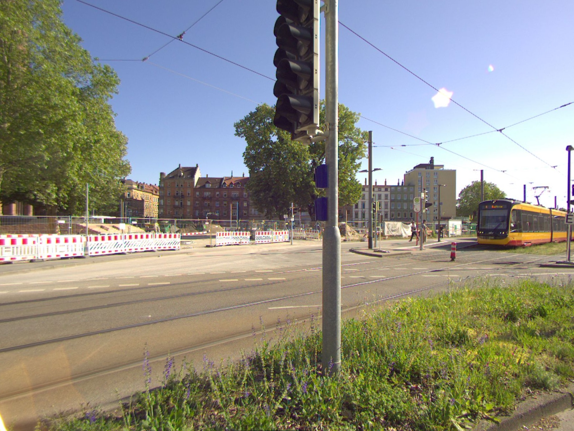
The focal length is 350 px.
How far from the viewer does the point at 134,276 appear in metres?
9.74

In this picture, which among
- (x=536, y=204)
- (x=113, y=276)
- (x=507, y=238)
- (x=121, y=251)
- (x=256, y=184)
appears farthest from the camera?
(x=256, y=184)

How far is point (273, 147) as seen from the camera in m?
48.0

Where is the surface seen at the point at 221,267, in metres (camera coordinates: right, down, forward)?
(-2.23, 1.69, 11.86)

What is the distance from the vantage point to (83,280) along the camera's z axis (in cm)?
912

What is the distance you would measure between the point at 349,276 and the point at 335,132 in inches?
305

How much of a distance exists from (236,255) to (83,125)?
1905 cm

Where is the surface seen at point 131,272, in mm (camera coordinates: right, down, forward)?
(-4879, 1699, 10943)

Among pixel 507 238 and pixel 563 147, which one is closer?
pixel 563 147

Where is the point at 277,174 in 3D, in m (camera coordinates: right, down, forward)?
(-1.37, -5.46, 49.41)

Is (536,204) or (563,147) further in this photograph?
(536,204)

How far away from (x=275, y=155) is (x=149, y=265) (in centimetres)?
3832

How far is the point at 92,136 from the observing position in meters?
27.0

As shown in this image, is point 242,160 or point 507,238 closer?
point 507,238

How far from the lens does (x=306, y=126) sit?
2.90 metres

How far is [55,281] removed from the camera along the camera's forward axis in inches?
362

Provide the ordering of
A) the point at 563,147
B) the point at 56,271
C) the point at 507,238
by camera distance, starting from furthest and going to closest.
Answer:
the point at 507,238
the point at 563,147
the point at 56,271

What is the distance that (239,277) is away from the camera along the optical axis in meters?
9.65

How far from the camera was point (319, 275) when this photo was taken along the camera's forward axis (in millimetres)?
10250

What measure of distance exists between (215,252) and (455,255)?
1236cm

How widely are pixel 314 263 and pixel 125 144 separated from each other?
3820cm

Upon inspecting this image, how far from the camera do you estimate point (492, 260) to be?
583 inches

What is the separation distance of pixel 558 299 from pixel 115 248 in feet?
63.7
